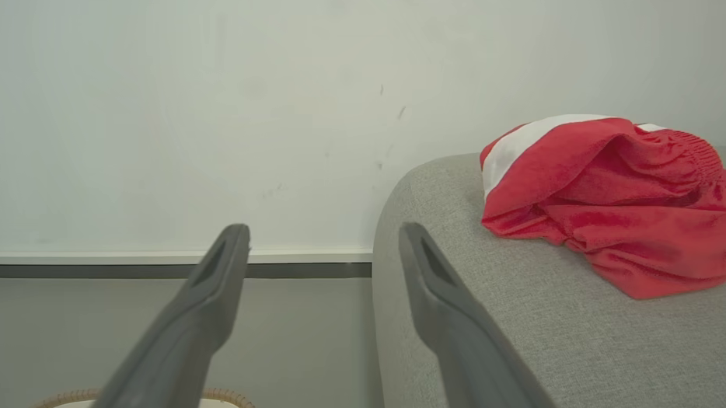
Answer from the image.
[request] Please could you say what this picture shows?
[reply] Two gripper fingers point towards a pale wall, with a crumpled red and white cloth item on a grey padded seat to the right and part of a rounded, tan-edged object at the bottom left.
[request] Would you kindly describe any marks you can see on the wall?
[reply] The pale wall has a few small, dark scuff marks on it.
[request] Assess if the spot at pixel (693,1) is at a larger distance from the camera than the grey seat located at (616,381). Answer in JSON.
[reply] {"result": true}
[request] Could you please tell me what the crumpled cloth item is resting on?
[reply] It is resting on a grey, upholstered piece of furniture that looks like a seat.
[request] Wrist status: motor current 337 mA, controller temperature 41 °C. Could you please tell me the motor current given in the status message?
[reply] The motor current is 337 mA.
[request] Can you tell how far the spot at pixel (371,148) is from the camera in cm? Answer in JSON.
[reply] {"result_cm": 63.3}
